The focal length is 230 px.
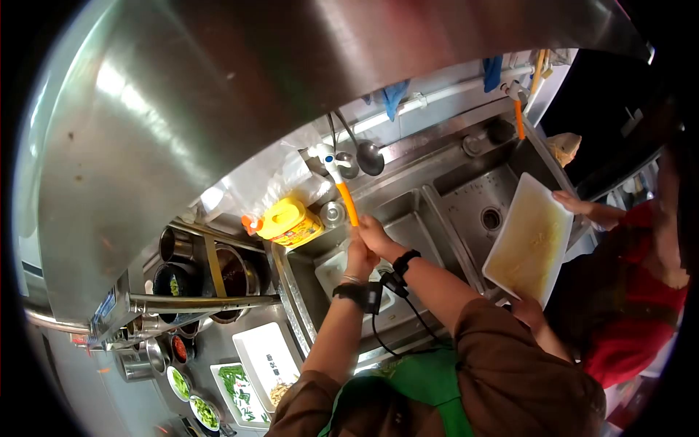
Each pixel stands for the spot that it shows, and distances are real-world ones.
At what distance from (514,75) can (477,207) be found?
23.15 inches

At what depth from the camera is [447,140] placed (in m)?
0.681

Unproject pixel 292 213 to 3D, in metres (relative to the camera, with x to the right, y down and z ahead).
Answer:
(-0.160, -0.015, 0.563)

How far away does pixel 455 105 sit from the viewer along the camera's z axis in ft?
1.968

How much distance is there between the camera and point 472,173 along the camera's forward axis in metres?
0.987

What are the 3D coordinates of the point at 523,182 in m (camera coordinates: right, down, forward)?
(0.489, -0.106, 0.507)

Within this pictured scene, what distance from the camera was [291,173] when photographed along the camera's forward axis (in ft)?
1.583

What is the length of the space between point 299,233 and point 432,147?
1.651 ft

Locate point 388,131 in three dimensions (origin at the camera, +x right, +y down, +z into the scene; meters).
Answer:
(0.094, -0.247, 0.592)

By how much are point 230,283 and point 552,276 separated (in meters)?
1.123

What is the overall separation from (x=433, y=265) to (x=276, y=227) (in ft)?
1.338

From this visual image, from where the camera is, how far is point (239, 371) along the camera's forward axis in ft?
2.299

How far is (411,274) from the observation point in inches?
17.24

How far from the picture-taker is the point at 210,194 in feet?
1.299

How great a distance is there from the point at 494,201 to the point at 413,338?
65.8cm

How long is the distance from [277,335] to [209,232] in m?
0.410

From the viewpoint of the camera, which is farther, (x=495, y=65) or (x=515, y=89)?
(x=515, y=89)

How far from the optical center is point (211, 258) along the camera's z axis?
490 mm

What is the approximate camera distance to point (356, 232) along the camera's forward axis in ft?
1.808
